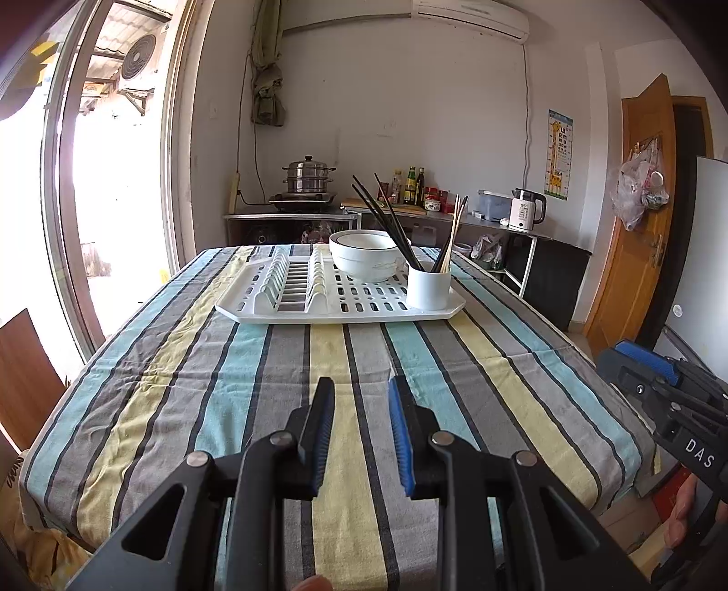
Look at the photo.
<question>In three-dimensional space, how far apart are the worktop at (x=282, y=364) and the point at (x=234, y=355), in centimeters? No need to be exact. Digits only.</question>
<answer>6</answer>
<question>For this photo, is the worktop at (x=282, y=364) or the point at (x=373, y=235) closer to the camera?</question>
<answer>worktop at (x=282, y=364)</answer>
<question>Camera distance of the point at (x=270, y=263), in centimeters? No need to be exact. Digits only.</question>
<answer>59</answer>
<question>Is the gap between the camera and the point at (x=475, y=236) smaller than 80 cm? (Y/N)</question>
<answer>N</answer>
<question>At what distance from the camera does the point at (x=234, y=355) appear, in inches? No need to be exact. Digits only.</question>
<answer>12</answer>
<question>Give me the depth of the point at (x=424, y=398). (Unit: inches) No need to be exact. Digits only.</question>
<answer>11</answer>
